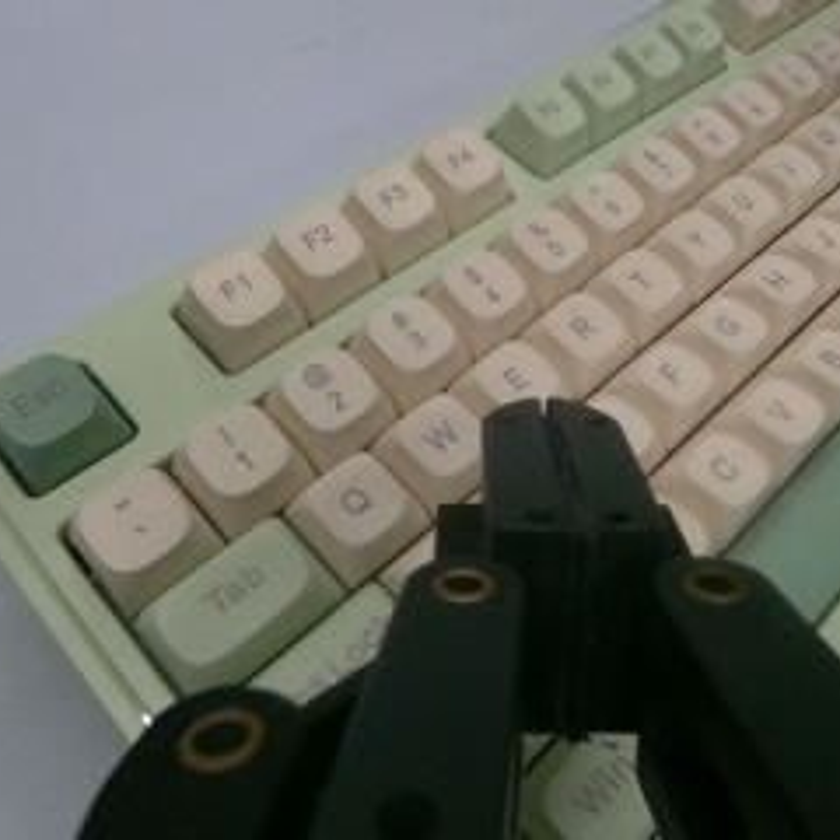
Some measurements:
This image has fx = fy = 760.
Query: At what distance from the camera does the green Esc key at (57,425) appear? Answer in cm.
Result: The camera sees the green Esc key at (57,425) at a depth of 12.2 cm.
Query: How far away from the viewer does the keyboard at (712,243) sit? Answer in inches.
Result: The keyboard at (712,243) is at a depth of 6.5 in.
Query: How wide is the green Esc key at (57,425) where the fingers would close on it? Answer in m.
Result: The width of the green Esc key at (57,425) is 0.018 m.
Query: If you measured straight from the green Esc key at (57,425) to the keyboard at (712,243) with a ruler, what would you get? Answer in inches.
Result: In the real scene, the green Esc key at (57,425) and the keyboard at (712,243) are separated by 5.2 in, point to point.
